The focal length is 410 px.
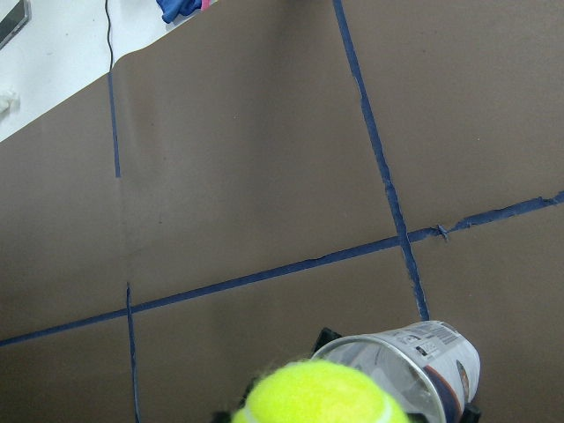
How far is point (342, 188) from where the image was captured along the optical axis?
454 mm

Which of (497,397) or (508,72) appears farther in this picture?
(508,72)

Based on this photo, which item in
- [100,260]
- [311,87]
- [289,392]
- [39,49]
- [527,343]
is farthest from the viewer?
[39,49]

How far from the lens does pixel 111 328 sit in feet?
1.97

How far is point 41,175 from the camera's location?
74.5 centimetres

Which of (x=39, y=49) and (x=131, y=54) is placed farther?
(x=39, y=49)

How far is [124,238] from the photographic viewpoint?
24.15 inches

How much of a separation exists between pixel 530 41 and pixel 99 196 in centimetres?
61.2

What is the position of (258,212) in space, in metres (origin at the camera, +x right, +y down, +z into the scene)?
(-0.030, 0.003, 0.503)

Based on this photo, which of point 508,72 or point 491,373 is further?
point 508,72

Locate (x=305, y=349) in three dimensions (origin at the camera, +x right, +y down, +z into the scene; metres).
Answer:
(0.024, 0.153, 0.447)

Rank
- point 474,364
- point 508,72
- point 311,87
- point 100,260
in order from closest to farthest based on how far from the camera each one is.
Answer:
1. point 474,364
2. point 508,72
3. point 311,87
4. point 100,260

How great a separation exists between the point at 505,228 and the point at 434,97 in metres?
0.15

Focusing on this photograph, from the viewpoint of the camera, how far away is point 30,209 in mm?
746

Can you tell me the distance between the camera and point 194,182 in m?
0.56

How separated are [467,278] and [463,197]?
0.249 feet

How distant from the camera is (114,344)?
23.27 inches

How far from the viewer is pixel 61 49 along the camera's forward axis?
96.4 centimetres

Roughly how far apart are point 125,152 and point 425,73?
1.487 ft

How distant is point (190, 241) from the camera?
54.9 centimetres

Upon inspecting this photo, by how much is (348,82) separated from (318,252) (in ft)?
0.65

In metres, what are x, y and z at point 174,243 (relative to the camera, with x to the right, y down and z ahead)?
(-0.151, 0.046, 0.563)

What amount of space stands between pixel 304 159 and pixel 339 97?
0.08m
